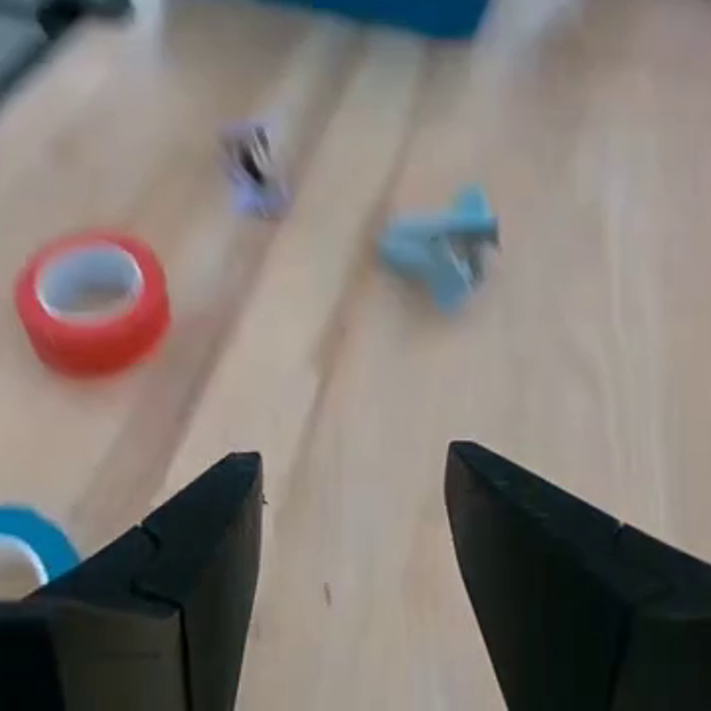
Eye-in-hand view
Q1. A gripper heading camera-right to come level with the blue tape roll at column 8, row 522 halts here. Which error is this, stopped short or overshot?
[A] stopped short
[B] overshot
A1. [B]

Q2. If y coordinates were measured upward from the bottom edge of the photo, which of the blue tape roll at column 8, row 522 or the red tape roll at column 93, row 305 would have the larger y?
[A] the red tape roll
[B] the blue tape roll
A2. [A]

Q3. If a grasp were aimed at the exact centre of this view, on which side of the red tape roll at column 93, row 305 would the gripper close, right or left?
[A] right
[B] left
A3. [A]

Q4. Rotate the picture 90 degrees clockwise: which edge, bottom or top, is the blue tape roll at column 8, row 522 now closer to?
[A] bottom
[B] top
A4. [B]

